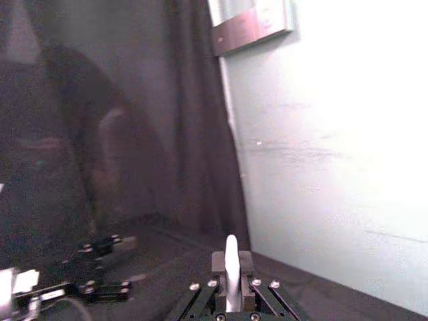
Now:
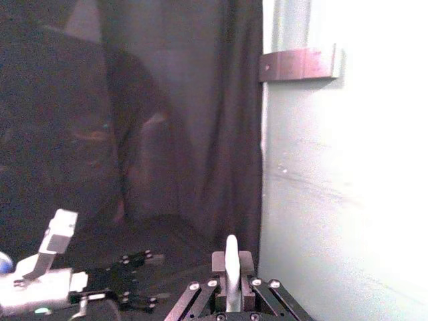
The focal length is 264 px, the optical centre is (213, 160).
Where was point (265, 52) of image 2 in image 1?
[215, 24]
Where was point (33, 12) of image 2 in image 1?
out of view
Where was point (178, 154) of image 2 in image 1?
[145, 147]
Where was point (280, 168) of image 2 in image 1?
[254, 142]
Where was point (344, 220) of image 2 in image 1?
[328, 177]
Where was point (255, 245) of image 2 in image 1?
[243, 229]
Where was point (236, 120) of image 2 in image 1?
[199, 101]
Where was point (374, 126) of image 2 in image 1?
[338, 70]
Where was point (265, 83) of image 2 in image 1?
[222, 57]
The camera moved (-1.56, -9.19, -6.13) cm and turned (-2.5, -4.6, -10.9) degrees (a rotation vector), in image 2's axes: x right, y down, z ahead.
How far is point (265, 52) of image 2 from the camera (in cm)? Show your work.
Match in image 1: (215, 24)
Lens distortion: small
Corrected for the turn = (215, 24) rotated by (2.5, 4.6, 10.9) degrees = (264, 13)
Shift in y = 13 − 52 = -39 px
Pixels from centre = 13 − 160 = -147 px
Depth = (focal length × move down − pixels from centre × move ahead) ÷ shift = (264 × (-9.19) − (-147) × (-6.13)) ÷ (-39) = (-2426.16 − 901.11) ÷ (-39) = -3327.27 ÷ (-39) = 85.3 cm
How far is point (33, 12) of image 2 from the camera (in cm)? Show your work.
Match in image 1: out of view, so can't triangulate
Estimated depth ≈ 64.9 cm
